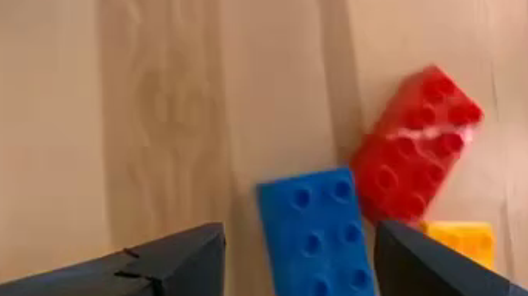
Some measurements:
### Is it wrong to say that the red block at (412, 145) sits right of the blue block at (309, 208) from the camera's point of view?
no

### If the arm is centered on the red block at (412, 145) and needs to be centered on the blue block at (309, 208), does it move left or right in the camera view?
left

